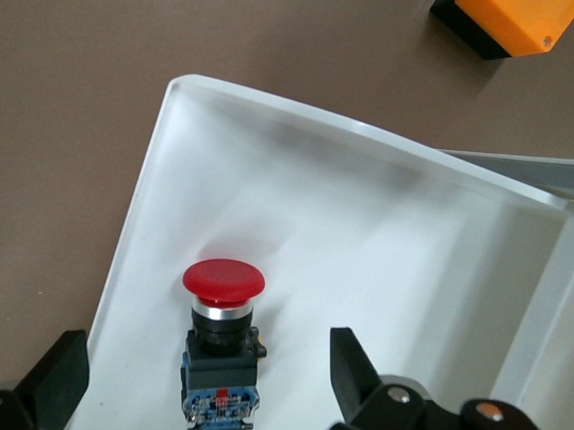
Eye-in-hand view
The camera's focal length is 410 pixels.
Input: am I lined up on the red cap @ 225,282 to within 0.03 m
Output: Yes
